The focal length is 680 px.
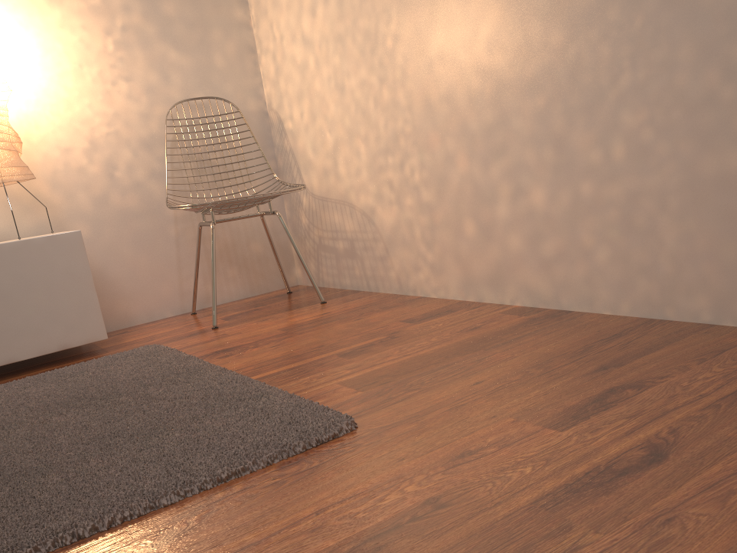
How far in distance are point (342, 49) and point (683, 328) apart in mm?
1646

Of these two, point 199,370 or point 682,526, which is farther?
point 199,370

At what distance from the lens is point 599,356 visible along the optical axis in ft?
5.00

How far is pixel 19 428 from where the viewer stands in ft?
5.17

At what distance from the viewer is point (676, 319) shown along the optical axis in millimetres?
1716

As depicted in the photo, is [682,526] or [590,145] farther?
[590,145]

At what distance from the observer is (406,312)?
231 cm

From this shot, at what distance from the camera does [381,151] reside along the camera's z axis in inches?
101

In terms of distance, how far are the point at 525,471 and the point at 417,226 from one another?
155cm

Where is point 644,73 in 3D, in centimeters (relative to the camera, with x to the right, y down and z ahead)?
(65, -48, 167)

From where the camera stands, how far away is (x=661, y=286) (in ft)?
5.69

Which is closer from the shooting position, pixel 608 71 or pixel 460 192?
pixel 608 71

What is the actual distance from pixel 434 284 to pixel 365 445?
4.32 feet

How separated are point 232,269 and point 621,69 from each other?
6.41ft

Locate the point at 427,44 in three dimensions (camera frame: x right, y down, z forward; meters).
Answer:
(0.19, -0.74, 2.26)

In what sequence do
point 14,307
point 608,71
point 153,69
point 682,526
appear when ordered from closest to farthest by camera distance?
point 682,526 < point 608,71 < point 14,307 < point 153,69

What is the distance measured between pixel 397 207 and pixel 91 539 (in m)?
1.78

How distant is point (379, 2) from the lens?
2415mm

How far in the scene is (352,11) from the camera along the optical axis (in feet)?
8.37

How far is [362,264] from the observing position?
2843 mm

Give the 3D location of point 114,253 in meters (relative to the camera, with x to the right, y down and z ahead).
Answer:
(-1.07, -0.09, 2.85)

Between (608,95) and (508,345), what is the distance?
67 cm

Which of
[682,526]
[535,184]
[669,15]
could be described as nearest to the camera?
[682,526]
